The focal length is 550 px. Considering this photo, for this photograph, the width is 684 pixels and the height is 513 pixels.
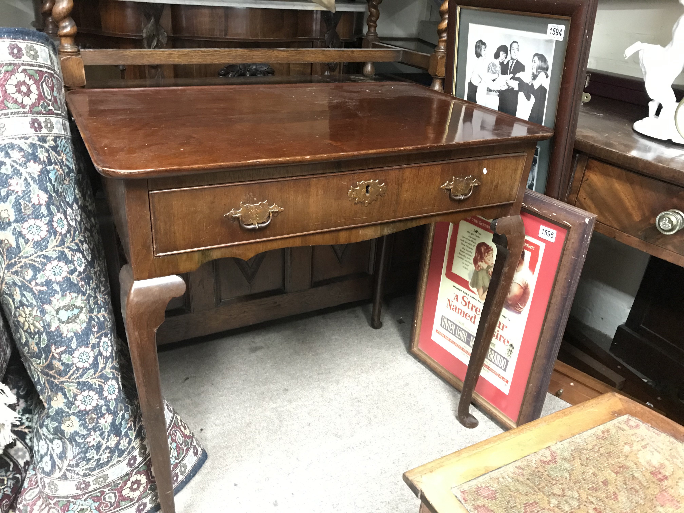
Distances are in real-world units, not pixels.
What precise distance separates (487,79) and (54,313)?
977 millimetres

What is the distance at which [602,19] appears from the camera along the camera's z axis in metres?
1.61

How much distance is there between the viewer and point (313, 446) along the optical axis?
128 cm

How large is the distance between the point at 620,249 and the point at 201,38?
1448 millimetres

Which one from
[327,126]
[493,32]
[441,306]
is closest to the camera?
[327,126]

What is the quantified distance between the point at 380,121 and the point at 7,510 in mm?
1036

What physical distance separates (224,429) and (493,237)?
0.77m

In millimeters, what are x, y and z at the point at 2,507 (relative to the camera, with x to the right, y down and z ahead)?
(-652, 481, 1052)

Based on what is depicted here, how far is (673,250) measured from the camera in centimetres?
101

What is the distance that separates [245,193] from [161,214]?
0.12 m

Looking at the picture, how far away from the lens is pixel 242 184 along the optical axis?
792 mm

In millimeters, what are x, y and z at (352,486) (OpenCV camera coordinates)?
(23, 498, 1187)

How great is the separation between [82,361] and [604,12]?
5.38 feet

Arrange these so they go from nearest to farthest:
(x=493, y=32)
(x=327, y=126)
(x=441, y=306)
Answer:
(x=327, y=126) → (x=493, y=32) → (x=441, y=306)

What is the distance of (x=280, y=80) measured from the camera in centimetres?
142

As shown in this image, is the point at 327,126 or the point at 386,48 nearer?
the point at 327,126

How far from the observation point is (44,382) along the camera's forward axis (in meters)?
0.96

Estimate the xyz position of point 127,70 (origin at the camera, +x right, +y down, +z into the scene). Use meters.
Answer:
(-0.65, -0.56, 1.65)

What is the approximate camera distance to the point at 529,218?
119 centimetres

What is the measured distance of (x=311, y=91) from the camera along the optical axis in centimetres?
121

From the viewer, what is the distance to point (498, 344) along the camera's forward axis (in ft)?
4.42

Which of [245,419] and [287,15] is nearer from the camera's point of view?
[245,419]

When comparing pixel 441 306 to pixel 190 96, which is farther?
pixel 441 306
